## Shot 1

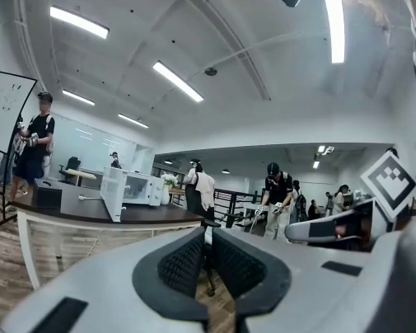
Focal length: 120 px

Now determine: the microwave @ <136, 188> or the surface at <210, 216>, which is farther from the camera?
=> surface at <210, 216>
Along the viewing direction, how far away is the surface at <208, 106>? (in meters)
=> 4.10
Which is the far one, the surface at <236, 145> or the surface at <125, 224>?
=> surface at <236, 145>
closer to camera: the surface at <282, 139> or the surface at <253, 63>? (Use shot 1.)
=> surface at <253, 63>
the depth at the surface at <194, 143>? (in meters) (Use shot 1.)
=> 4.35
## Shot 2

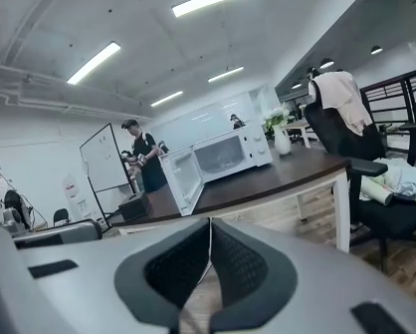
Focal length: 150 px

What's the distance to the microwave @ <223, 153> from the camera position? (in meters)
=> 0.89
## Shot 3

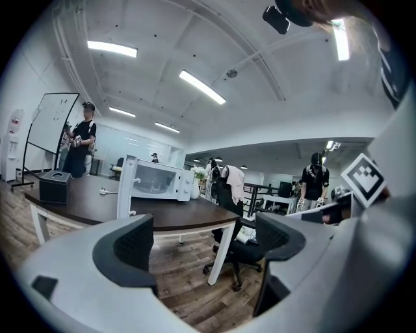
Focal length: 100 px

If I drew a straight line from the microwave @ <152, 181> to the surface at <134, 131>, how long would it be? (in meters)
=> 5.18
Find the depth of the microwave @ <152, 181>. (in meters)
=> 0.62
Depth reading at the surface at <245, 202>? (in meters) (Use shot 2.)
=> 0.58
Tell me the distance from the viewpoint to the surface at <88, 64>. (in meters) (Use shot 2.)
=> 1.70
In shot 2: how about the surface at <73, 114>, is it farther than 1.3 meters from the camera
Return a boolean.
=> True
